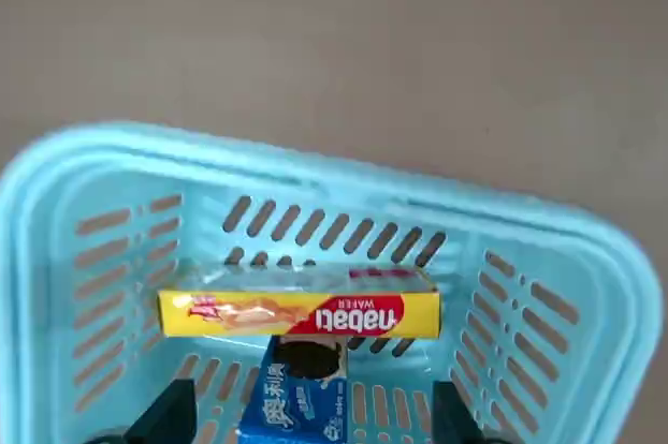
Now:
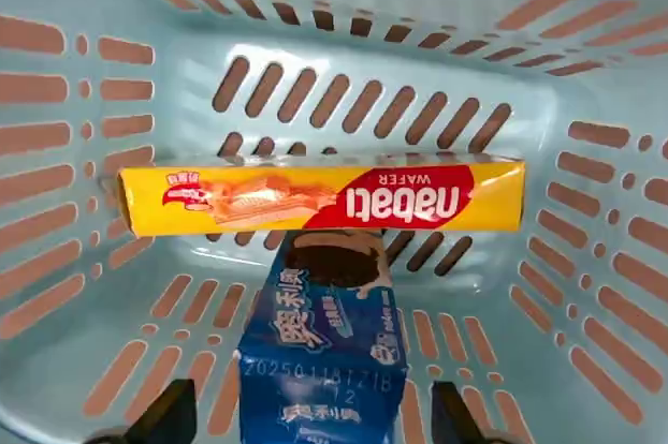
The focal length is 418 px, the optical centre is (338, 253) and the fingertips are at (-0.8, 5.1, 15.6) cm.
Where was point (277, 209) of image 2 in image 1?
[268, 322]
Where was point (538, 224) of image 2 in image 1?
[467, 322]
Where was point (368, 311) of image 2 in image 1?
[327, 399]
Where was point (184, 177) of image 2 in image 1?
[203, 298]
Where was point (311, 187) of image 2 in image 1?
[292, 308]
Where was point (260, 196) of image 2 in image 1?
[256, 314]
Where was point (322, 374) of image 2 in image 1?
out of view
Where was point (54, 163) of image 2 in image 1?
[114, 291]
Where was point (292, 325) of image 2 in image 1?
[274, 410]
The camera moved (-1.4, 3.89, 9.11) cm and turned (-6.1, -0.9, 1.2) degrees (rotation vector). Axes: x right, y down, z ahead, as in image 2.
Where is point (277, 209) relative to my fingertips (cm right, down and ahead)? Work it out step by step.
In image 1: (268, 322)
Lens distortion: small
Corrected for the turn = (268, 322) rotated by (6.1, 0.9, -1.2) degrees = (277, 278)
Shift in y = 278 - 209 = 69 px
Pixels from centre = 278 - 253 = 25 px
Depth = (focal length · move down - pixels from centre · move ahead) / shift = (418 · 3.89 - 25 · 9.11) / 69 = (1626.02 - 227.75) / 69 = 1398.27 / 69 = 20.3 cm
Right of the camera = (x - centre x) · depth / focal length = (277 - 338) · 20.3 / 418 = -3.0 cm
Down from the camera = (y - centre y) · depth / focal length = (209 - 253) · 20.3 / 418 = -2.1 cm
Offset = (right, down, depth) - fingertips = (-3.0, -2.1, 20.3) - (-0.8, 5.1, 15.6) = (-2.2, -7.2, 4.7) cm
Between the fingers? no
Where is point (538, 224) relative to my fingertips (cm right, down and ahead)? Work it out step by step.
In image 1: (467, 322)
Lens distortion: small
Corrected for the turn = (467, 322) rotated by (6.1, 0.9, -1.2) degrees = (474, 274)
Shift in x = 474 - 538 = -64 px
Pixels from centre = 474 - 338 = 136 px
Depth = (focal length · move right - pixels from centre · move ahead) / shift = (418 · (-1.4) - 136 · 9.11) / (-64) = (-585.2 - 1238.96) / (-64) = -1824.16 / (-64) = 28.5 cm
Right of the camera = (x - centre x) · depth / focal length = (538 - 338) · 28.5 / 418 = 13.6 cm
Down from the camera = (y - centre y) · depth / focal length = (224 - 253) · 28.5 / 418 = -2.0 cm
Offset = (right, down, depth) - fingertips = (13.6, -2.0, 28.5) - (-0.8, 5.1, 15.6) = (14.4, -7.1, 12.9) cm
Between the fingers? no
